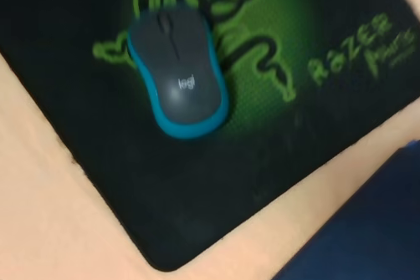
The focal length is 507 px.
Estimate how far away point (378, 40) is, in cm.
38.4
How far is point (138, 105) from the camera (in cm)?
38.2
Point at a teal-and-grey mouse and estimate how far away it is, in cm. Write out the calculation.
Location: (179, 73)
Endpoints: (160, 9), (198, 136)
Apparent size = √((198 - 160)² + (136 - 9)²) = 133 px
Physical size ≈ 9.1 cm
Distance = focal length × physical size / apparent size = 507 × 9.1 / 133 = 34.7 cm
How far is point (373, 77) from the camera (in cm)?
38.3
